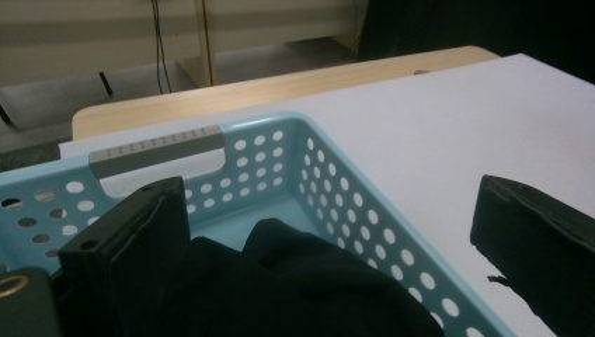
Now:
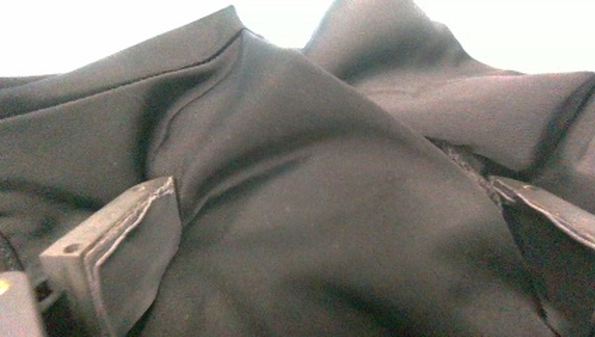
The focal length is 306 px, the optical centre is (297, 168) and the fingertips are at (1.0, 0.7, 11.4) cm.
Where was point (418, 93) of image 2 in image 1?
[309, 267]
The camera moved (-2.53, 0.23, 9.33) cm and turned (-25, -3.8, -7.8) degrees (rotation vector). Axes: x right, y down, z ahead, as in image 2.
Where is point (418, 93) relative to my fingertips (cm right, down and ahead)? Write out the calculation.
In image 1: (309, 267)
Lens distortion: small
Without the rotation = (309, 267) rotated by (25, 3.8, 7.8) degrees = (325, 133)
Shift in x = 325 - 418 = -93 px
Pixels from centre = 325 - 297 = 28 px
Depth = (focal length · move right - pixels from centre · move ahead) / shift = (306 · (-2.53) - 28 · 9.33) / (-93) = (-774.18 - 261.24) / (-93) = -1035.42 / (-93) = 11.1 cm
Right of the camera = (x - centre x) · depth / focal length = (418 - 297) · 11.1 / 306 = 4.4 cm
Down from the camera = (y - centre y) · depth / focal length = (93 - 168) · 11.1 / 306 = -2.7 cm
Offset = (right, down, depth) - fingertips = (4.4, -2.7, 11.1) - (1.0, 0.7, 11.4) = (3.4, -3.4, -0.3) cm
Between the fingers? no
